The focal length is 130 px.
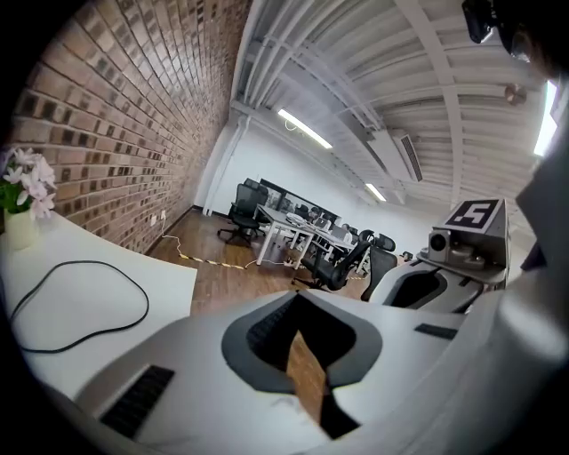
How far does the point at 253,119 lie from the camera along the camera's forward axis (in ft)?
7.691

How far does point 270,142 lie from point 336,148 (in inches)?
68.08

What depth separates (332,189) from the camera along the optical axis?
174.67 inches

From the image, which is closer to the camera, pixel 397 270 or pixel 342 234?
pixel 397 270

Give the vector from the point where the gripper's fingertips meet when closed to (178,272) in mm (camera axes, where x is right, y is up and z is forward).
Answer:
(-313, -76, 165)

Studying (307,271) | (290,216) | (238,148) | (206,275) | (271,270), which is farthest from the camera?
(238,148)

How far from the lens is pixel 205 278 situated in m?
1.158

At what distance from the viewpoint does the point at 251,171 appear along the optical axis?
310.5 cm

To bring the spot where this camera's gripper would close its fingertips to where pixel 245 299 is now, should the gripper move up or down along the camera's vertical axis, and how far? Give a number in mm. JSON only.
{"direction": "down", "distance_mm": 696}

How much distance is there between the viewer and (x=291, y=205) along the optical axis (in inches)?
165.52

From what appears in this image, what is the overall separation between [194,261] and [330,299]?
172.2cm

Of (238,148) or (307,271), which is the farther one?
(238,148)

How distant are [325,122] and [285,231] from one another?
9.315 feet

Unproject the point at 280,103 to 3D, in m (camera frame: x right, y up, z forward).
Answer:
(-0.309, 2.522, 2.269)

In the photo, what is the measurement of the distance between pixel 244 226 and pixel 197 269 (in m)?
1.028

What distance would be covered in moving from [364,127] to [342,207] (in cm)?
318.4

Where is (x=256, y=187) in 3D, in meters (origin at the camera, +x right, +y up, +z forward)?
(-0.778, 0.712, 2.607)

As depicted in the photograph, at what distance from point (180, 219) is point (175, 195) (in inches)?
28.98

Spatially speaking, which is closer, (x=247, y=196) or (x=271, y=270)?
(x=271, y=270)

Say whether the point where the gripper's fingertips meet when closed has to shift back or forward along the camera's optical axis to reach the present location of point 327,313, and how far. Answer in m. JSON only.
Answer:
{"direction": "back", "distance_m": 0.039}

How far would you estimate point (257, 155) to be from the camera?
3.042 m

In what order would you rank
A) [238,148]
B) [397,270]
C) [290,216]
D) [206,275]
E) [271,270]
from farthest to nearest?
[238,148], [290,216], [271,270], [206,275], [397,270]

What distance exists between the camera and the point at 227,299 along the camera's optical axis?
1.056 meters

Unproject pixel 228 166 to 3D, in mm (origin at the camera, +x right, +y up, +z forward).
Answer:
(-1535, 1315, 2804)

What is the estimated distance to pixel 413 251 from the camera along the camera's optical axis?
3.424m

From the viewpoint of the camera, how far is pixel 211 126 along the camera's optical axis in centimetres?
165.4

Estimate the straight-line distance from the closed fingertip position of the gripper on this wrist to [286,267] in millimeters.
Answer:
2248
